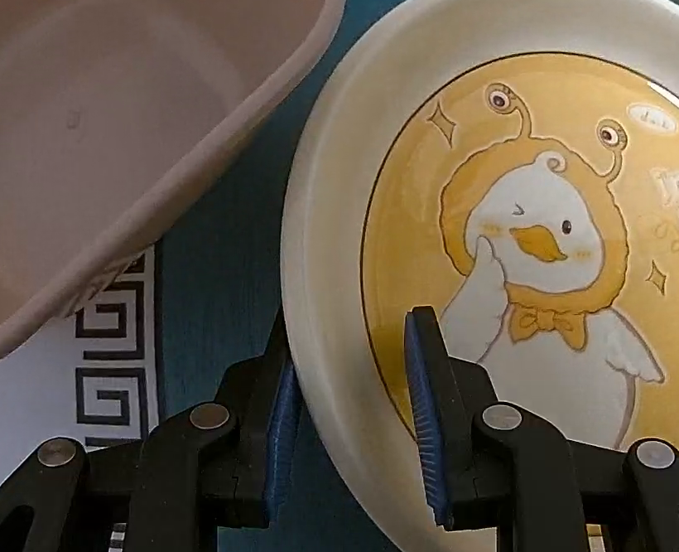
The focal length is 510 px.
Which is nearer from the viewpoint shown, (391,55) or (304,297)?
(304,297)

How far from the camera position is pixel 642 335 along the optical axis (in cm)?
13.5

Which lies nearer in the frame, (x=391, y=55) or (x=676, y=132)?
(x=391, y=55)

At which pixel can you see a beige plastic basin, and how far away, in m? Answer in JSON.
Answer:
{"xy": [45, 83], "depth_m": 0.146}

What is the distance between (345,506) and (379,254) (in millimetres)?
68

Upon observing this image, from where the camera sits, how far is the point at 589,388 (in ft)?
0.43

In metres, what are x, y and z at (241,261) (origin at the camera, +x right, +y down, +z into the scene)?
(-0.028, -0.004, 0.143)

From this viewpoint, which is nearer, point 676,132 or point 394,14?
point 394,14

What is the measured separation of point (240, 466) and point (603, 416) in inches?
4.16

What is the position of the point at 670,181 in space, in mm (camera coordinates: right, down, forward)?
(112, -28, 145)

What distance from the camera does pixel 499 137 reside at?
144 millimetres

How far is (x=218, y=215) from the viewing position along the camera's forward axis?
0.14 metres

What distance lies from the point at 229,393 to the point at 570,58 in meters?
0.15

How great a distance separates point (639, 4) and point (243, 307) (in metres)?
0.16

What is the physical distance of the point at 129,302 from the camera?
0.14m

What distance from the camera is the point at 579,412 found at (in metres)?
0.13

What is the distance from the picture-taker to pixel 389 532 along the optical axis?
95 millimetres

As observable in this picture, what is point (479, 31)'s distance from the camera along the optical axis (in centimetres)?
13.7
